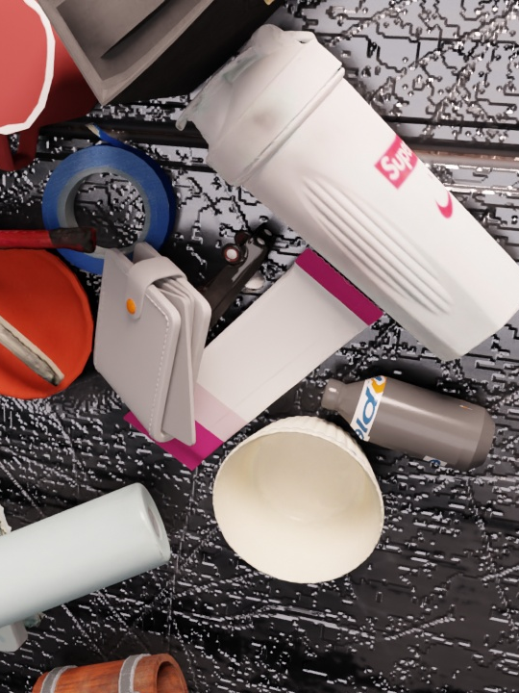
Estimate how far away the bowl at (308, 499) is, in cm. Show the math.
Opposite edges: (212, 499), (383, 499)
Actual size ≈ 12.0 cm
Size in the image = 383 - 212 = 171 px
Focal length ≈ 880 px
Distance = focal length · actual size / size in the image = 880 · 12.0 / 171 = 61.8 cm
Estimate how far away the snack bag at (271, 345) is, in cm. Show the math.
Opposite edges: (168, 453), (347, 279)
Actual size ≈ 17.4 cm
Size in the image = √((347 - 168)² + (453 - 279)²) = 250 px
Distance = focal length · actual size / size in the image = 880 · 17.4 / 250 = 61.2 cm
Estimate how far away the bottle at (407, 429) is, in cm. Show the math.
Opposite edges: (323, 391), (492, 445)
Actual size ≈ 11.9 cm
Size in the image = √((492 - 323)² + (445 - 391)²) = 177 px
Distance = focal length · actual size / size in the image = 880 · 11.9 / 177 = 59.2 cm
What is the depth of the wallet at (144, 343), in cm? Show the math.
Opposite edges: (167, 257), (147, 433)
Actual size ≈ 11.8 cm
Size in the image = √((167 - 147)² + (433 - 257)²) = 177 px
Distance = focal length · actual size / size in the image = 880 · 11.8 / 177 = 58.7 cm
